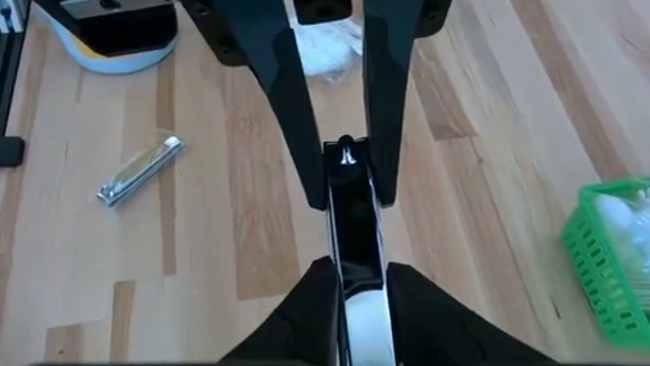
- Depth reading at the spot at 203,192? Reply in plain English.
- From where the picture was taken, the spot at 203,192 is about 34.1 centimetres away.
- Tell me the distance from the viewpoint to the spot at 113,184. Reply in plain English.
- The distance between the lens and the spot at 113,184 is 33.5 centimetres.
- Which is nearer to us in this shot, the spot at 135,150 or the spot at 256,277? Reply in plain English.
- Comparing the spot at 135,150 with the spot at 256,277, the nearer to the camera is the spot at 256,277.
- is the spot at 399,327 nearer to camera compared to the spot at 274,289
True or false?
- True.
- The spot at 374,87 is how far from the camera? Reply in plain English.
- In camera coordinates, the spot at 374,87 has a depth of 12.0 centimetres.
